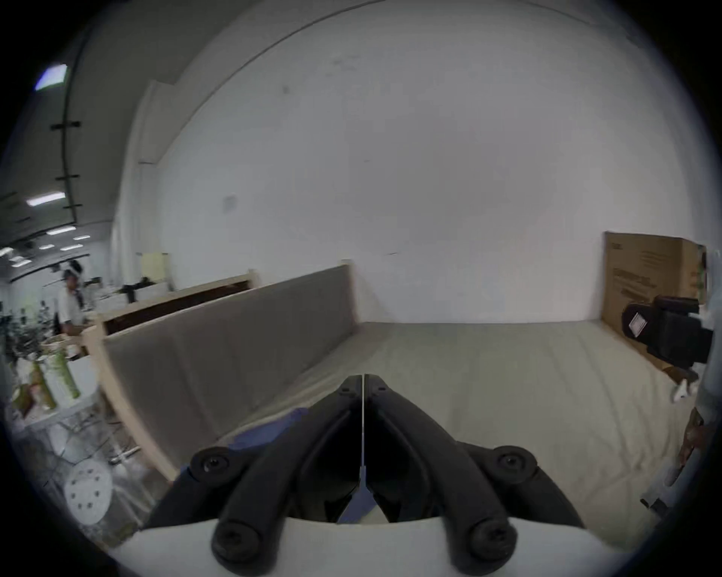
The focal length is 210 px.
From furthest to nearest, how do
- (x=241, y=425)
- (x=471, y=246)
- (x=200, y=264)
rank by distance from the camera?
(x=200, y=264) → (x=471, y=246) → (x=241, y=425)

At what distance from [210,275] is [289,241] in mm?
1263

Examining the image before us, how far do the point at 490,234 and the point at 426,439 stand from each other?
1097 millimetres

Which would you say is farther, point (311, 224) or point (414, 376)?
point (311, 224)

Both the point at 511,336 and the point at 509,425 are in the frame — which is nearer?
the point at 509,425

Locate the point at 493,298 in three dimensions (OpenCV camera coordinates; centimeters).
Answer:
(68.0, 4.4, 96.4)

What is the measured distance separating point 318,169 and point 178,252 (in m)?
2.513

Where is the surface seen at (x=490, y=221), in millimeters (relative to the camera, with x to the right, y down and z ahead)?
(633, -337, 895)

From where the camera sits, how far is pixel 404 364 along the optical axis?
753mm

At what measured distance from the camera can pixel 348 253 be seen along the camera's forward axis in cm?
123.6

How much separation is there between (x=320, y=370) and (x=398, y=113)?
1.361 metres

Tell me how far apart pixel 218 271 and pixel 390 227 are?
1764 millimetres

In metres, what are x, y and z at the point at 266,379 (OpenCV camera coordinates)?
(-0.304, 0.291, 0.606)

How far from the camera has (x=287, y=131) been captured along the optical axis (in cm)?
120.4

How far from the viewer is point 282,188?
1.322 m

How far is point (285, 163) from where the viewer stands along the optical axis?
1268mm

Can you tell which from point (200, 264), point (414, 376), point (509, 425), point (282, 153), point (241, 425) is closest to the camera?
point (509, 425)

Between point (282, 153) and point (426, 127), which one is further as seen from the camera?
point (282, 153)

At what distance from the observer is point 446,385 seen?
0.593 meters

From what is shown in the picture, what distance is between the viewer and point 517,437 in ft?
1.067

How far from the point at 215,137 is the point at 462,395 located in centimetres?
281.0

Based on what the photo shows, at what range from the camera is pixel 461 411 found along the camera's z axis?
46.7cm

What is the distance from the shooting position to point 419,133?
3.010ft
